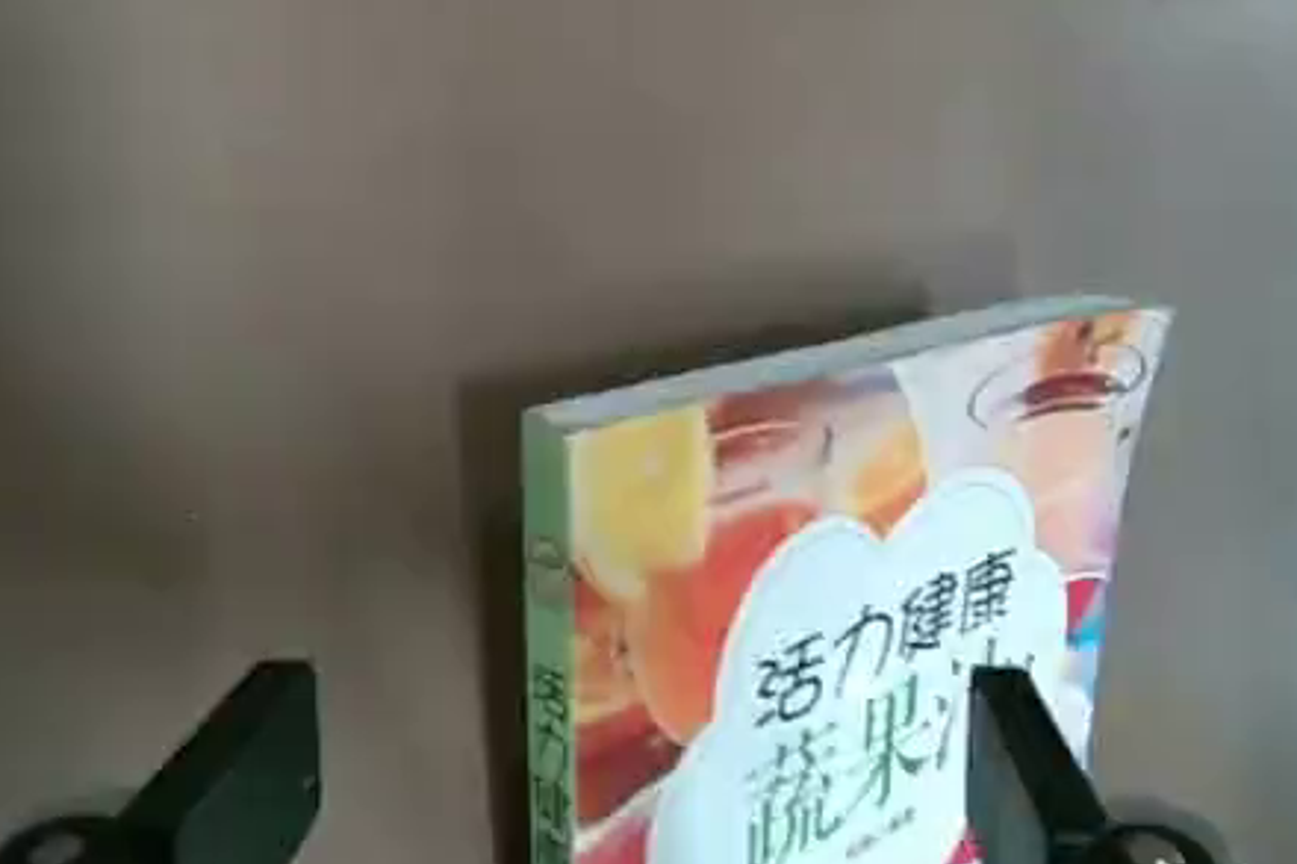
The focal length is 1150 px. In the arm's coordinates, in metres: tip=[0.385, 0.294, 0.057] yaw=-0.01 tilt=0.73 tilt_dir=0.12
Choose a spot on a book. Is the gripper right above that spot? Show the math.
Book: pixel (829, 629)
Where the gripper would land: (438, 590)
Gap right in the image ≈ 0.073 m
Gap up in the image ≈ -0.016 m
Image right, in the arm's axes = (cos(yaw), sin(yaw)) = (cos(-0.01), sin(-0.01)) = (1.000, -0.010)
Image up, in the arm's axes = (-sin(yaw), cos(yaw)) = (0.010, 1.000)
Move = gap right · image right + gap up · image up = 0.073 · (1.000, -0.010) + (-0.016) · (0.010, 1.000) = (0.073, -0.017) m
Goal = tip + move = (0.385, 0.294) + (0.073, -0.017) = (0.458, 0.277) m
Distance to move = √(0.073² + (-0.017)²) = 0.075 m
Lined up (within 0.02 m)? 0.075 ≥ 0.02, so no
